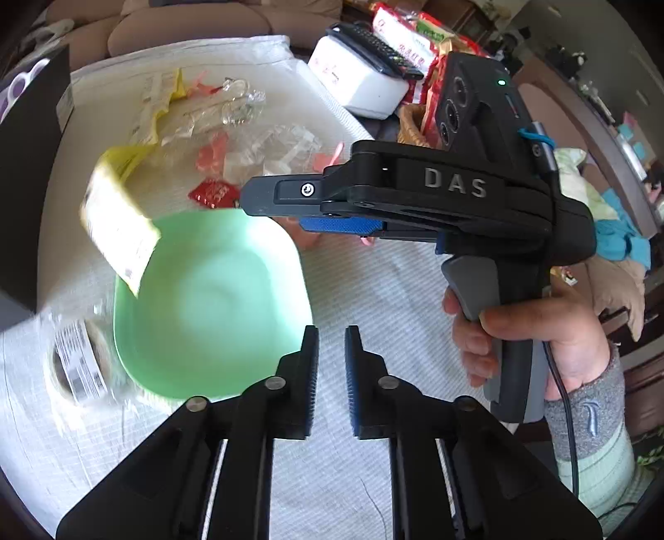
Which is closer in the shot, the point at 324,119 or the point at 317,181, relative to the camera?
the point at 317,181

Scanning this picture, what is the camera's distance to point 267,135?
0.891ft

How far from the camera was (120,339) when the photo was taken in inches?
4.75

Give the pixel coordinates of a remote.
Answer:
(374, 46)

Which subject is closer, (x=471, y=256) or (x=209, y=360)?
(x=471, y=256)

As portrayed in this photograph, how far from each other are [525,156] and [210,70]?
0.458 metres

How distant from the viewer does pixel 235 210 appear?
0.619ft

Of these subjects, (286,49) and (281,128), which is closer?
(281,128)

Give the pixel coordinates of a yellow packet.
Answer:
[120, 224]

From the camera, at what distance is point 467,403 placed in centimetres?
6.2

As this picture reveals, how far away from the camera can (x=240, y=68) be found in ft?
1.084

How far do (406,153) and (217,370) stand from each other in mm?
162

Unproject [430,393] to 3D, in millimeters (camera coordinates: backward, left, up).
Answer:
(-209, -95, -119)

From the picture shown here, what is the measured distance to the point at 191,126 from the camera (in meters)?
0.233

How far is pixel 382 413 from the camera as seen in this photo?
0.066 meters

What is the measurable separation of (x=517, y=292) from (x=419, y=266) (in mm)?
174

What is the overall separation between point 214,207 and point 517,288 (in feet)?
0.732

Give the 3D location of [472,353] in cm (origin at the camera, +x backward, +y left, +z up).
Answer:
(-12.0, -7.8, -4.7)

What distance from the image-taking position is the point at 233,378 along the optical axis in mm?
146

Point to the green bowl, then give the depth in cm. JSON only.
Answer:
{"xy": [216, 299], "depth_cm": 17.0}
